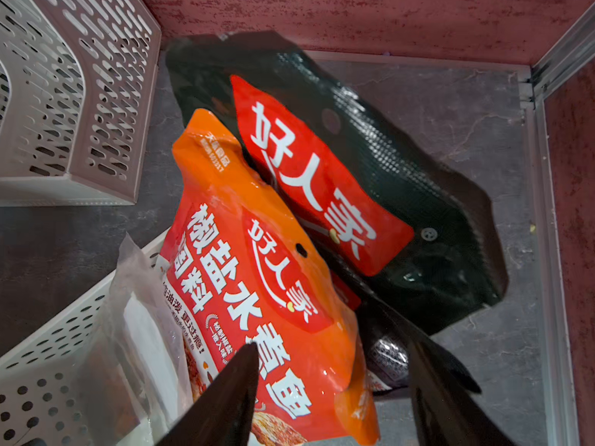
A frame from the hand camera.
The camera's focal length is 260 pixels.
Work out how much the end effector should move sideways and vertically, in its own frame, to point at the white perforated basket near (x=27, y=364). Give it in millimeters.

You'd move 294 millimeters to the left and 147 millimeters down.

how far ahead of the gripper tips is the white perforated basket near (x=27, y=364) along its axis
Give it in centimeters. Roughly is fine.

Looks like 10 centimeters.

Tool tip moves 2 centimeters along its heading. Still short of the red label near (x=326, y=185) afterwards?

yes

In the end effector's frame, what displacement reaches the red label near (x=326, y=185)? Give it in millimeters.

The TCP reaches the red label near (x=326, y=185) after a tool-frame translation of 2 millimeters to the left, 48 millimeters up and 42 millimeters forward.

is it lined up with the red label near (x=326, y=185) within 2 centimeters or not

no

